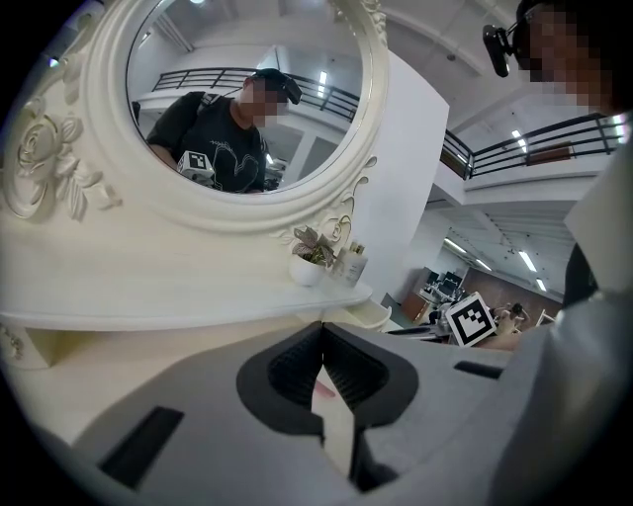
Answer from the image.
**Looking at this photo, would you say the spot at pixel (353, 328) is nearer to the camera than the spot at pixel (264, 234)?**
yes

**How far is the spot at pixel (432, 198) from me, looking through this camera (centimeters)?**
around 258.1 cm

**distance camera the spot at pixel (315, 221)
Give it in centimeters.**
around 30.9 cm

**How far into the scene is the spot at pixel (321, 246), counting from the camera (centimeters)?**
around 22.8 cm

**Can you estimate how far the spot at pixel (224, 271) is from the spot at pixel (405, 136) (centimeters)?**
around 82.1 cm

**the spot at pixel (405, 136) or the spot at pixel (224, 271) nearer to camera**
the spot at pixel (224, 271)

